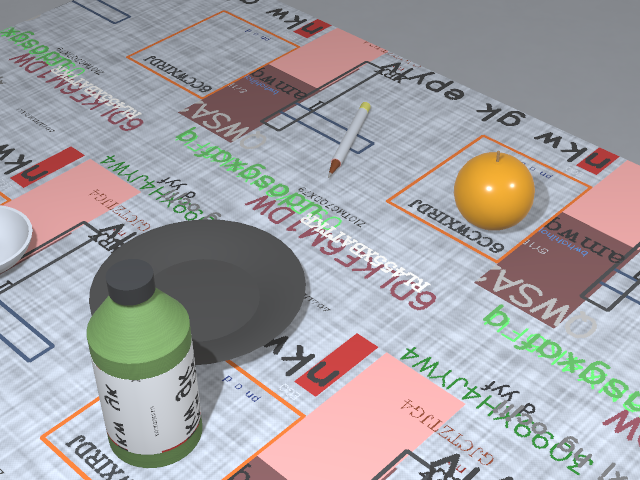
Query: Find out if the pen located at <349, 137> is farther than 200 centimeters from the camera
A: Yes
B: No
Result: B
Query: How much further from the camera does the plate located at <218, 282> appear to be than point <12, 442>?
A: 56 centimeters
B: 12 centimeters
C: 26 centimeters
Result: B
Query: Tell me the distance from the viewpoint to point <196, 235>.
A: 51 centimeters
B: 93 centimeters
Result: B
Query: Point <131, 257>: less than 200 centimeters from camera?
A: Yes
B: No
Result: A
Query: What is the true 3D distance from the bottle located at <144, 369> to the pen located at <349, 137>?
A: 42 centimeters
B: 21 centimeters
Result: A
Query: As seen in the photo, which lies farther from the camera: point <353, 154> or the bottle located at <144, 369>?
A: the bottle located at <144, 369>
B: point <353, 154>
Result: B
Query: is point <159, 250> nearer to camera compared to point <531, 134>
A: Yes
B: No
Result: A
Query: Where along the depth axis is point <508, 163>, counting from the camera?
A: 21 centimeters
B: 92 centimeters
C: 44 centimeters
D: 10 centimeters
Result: B
